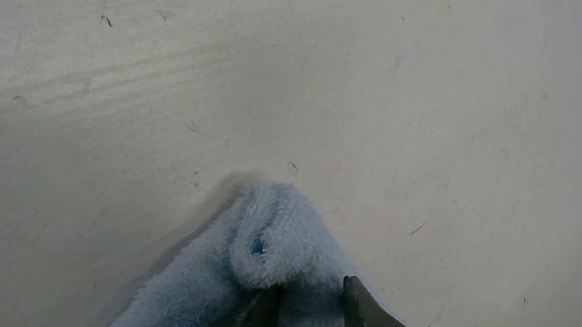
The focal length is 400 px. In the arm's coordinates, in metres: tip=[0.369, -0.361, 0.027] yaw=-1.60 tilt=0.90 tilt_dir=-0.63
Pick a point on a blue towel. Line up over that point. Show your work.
Blue towel: pixel (270, 240)
Spot straight below the gripper: (304, 279)
Offset right in the picture ≈ -0.014 m
Offset up in the picture ≈ 0.017 m
Picture right, in the arm's axes = (cos(yaw), sin(yaw)) = (cos(-1.60), sin(-1.60)) = (-0.029, -1.000)
Picture up, in the arm's axes = (-sin(yaw), cos(yaw)) = (1.000, -0.029)
Move = offset right × picture right + offset up × picture up = -0.014 × (-0.029, -1.000) + 0.017 × (1.000, -0.029) = (0.017, 0.014) m
New position = tip + move = (0.369, -0.361) + (0.017, 0.014) = (0.386, -0.347) m
Distance to move = √(0.017² + 0.014²) = 0.022 m
Lined up already (within 0.02 m)? 0.022 ≥ 0.02, so no
